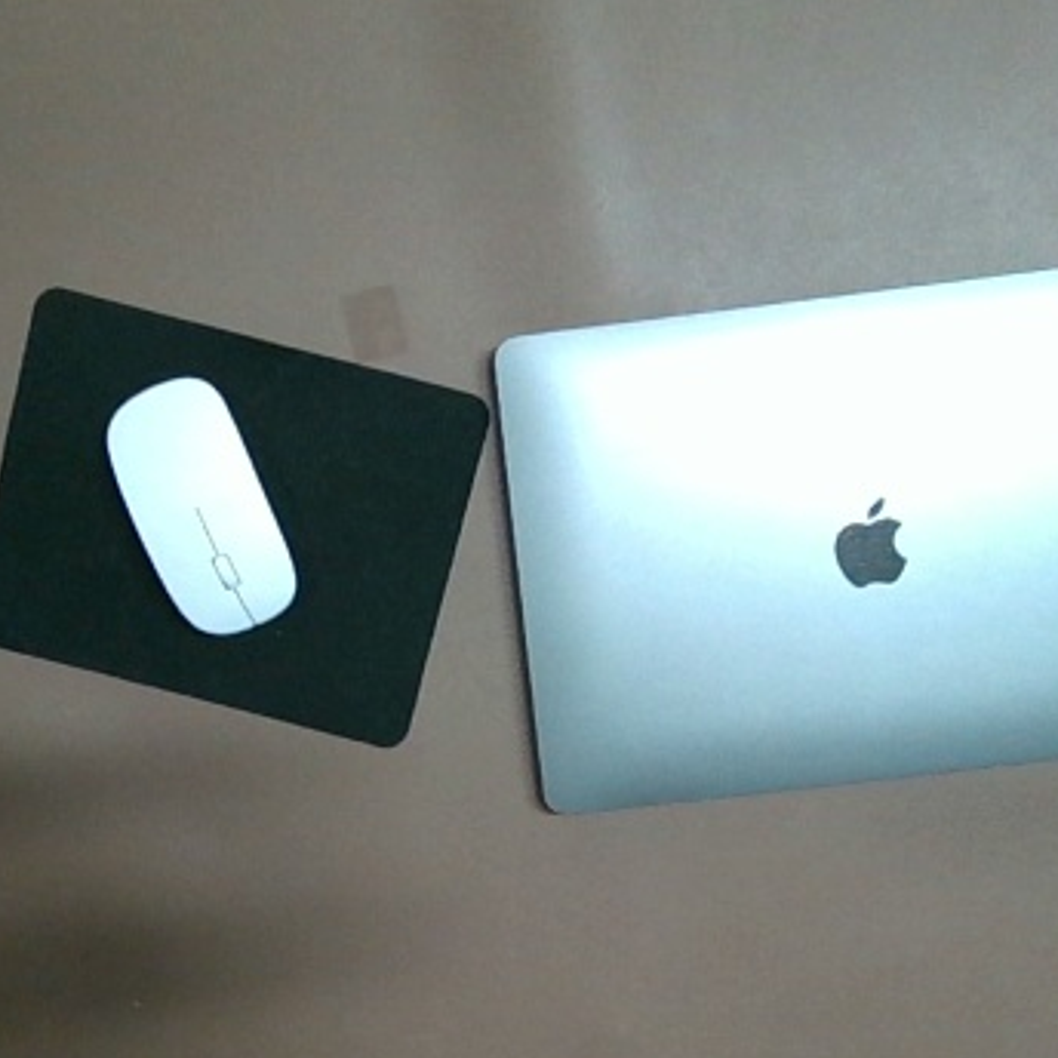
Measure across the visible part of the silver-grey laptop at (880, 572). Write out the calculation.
Actual size: about 20.8 cm
Edges: (848, 295), (903, 772)
Apparent size = sqrt((903 - 848)^2 + (772 - 295)^2) = 480 px
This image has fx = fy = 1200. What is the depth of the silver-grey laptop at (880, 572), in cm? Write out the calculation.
Depth = focal length * actual size / apparent size = 1200 * 20.8 / 480 = 52.0 cm
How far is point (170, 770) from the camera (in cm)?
54.9
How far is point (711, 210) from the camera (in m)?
0.503
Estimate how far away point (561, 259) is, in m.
0.508
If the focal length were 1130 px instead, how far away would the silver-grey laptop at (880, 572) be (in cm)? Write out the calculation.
Depth = focal length * actual size / apparent size = 1130 * 20.8 / 480 = 49.0 cm
